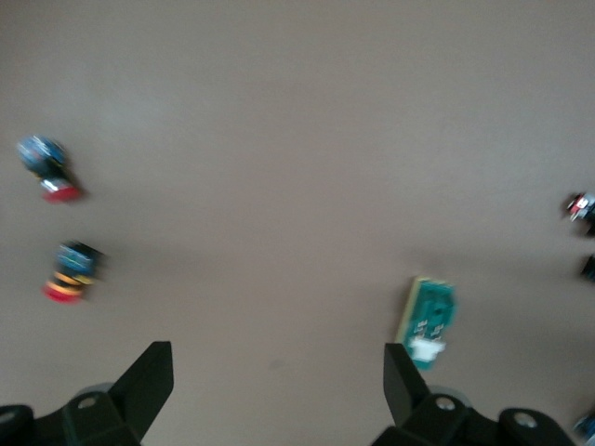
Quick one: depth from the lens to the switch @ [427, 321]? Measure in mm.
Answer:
454
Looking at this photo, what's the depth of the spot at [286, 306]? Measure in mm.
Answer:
499
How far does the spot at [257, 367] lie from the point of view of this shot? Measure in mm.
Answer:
513
